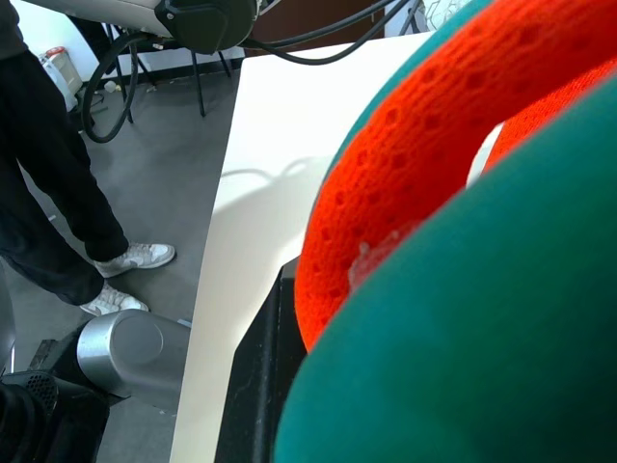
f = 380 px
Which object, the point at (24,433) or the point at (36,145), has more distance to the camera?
The point at (36,145).
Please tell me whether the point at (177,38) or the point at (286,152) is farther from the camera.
The point at (286,152).
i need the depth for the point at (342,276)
6 cm.
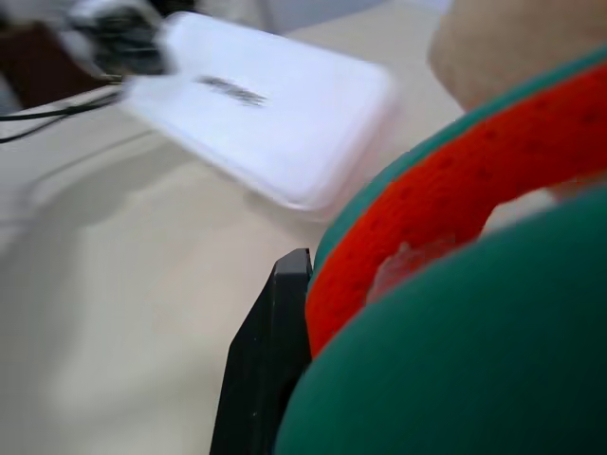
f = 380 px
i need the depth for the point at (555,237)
7 cm.
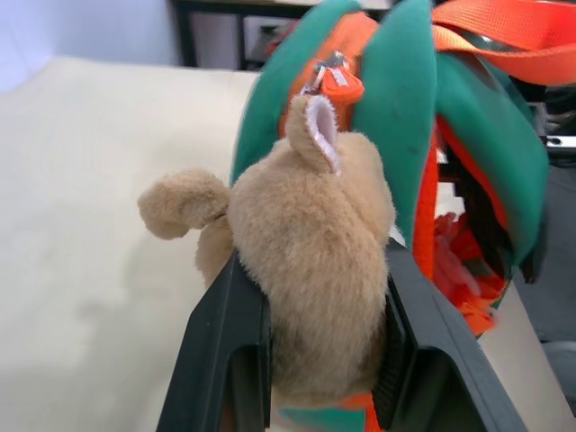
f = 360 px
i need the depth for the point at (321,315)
6 cm.
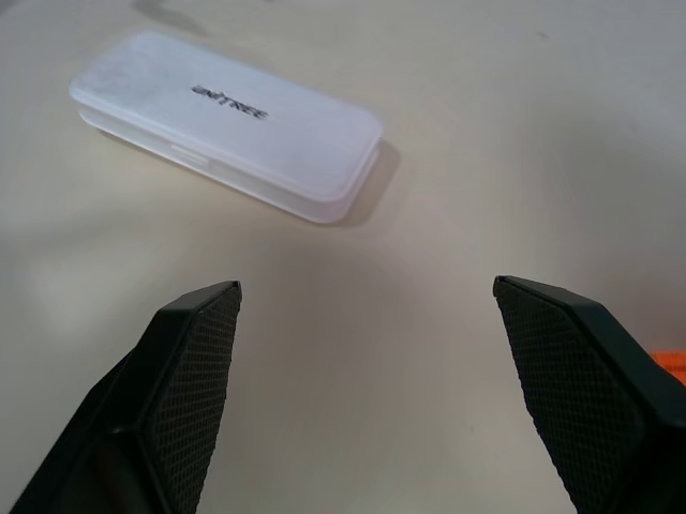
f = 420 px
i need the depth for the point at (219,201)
23 cm.
